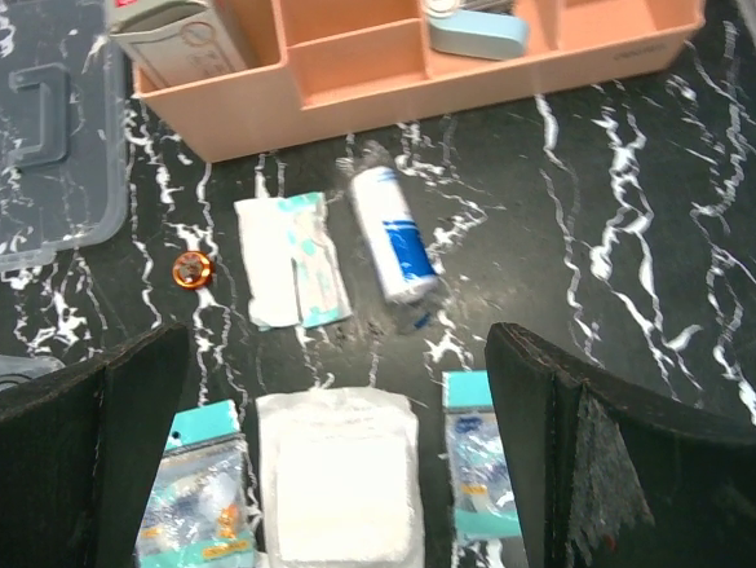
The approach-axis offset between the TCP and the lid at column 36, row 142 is 23.7 cm.
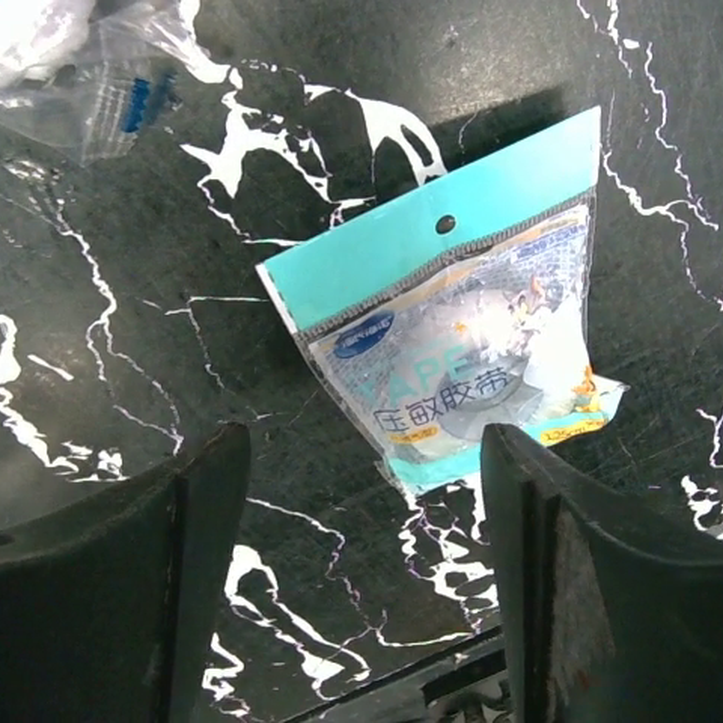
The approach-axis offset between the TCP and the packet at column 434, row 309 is 1.9 cm.
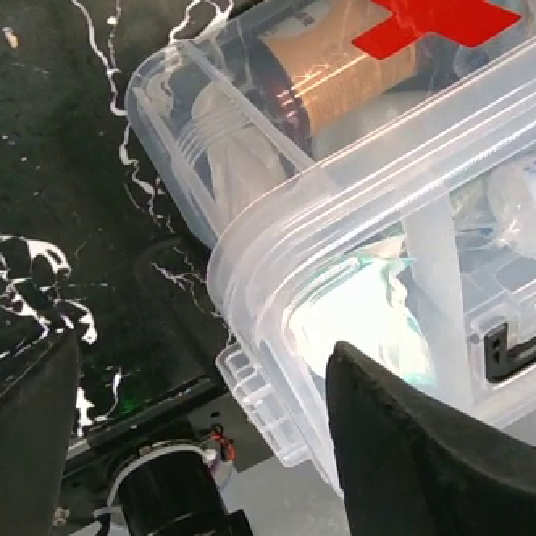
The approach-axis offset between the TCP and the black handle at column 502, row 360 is 3.9 cm.
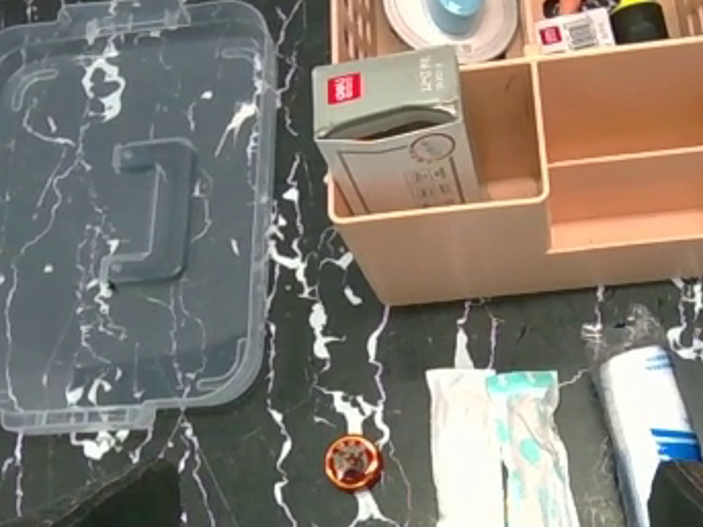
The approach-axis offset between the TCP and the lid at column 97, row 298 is 21.7 cm.
